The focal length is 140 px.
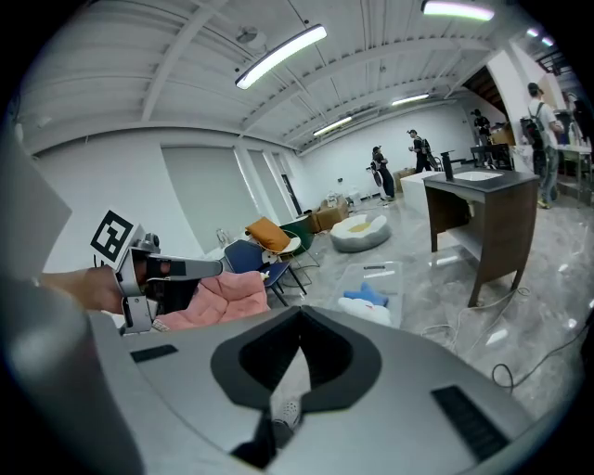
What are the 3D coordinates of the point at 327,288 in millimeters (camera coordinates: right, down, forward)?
(271, 535, 1434)

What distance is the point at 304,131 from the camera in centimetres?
344.5

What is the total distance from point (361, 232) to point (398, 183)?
3355 millimetres

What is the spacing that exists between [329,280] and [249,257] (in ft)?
3.060

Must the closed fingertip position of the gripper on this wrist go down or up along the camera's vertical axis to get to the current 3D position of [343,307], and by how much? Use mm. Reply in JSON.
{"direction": "down", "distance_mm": 347}

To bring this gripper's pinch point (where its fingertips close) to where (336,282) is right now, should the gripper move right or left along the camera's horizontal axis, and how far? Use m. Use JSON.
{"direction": "right", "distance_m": 0.385}

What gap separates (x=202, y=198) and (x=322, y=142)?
14.651 ft

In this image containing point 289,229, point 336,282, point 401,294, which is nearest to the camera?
point 401,294

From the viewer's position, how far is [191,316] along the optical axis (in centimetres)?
80.1

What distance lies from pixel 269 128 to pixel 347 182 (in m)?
3.224

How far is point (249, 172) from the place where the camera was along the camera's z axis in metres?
2.632

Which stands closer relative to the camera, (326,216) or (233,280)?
(233,280)

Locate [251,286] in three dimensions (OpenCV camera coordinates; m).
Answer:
(-0.380, 0.359, 0.996)

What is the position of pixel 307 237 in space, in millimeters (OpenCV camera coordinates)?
(119, -31, 2720)

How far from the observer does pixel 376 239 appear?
5.706ft

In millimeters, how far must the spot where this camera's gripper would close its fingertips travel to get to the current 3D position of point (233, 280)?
1134

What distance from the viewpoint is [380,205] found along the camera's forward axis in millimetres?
3439

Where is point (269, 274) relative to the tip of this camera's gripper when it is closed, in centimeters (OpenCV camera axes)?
(-29.8, 28.7, 119.9)

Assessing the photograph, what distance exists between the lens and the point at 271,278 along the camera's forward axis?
3.988 ft

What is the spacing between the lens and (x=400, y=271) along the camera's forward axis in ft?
2.682

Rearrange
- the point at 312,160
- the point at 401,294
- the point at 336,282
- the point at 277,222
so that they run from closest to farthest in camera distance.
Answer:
the point at 401,294 → the point at 336,282 → the point at 277,222 → the point at 312,160

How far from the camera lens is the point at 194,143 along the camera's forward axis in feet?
5.526

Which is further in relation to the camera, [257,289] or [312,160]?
[312,160]

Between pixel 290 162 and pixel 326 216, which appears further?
pixel 290 162

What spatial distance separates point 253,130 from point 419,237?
12.300 feet

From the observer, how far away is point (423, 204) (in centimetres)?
181.1

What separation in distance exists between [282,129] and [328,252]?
137.70 inches
